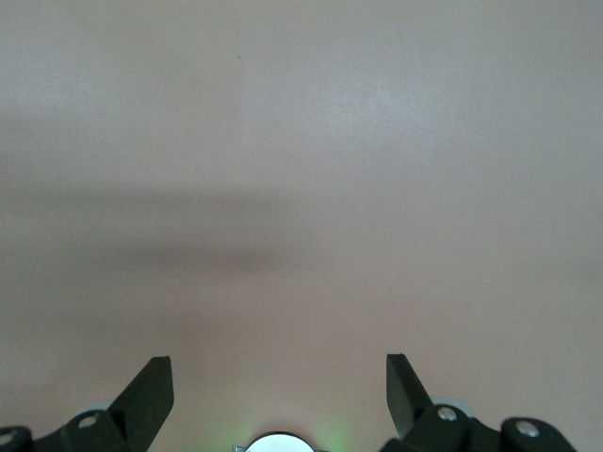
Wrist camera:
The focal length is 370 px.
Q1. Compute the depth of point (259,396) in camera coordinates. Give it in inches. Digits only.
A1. 27.1

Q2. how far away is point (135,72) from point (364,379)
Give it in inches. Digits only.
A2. 25.8

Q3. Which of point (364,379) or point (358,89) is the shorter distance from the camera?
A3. point (358,89)

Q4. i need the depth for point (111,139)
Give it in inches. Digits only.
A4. 23.0

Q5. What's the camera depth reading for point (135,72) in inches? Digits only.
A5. 22.1

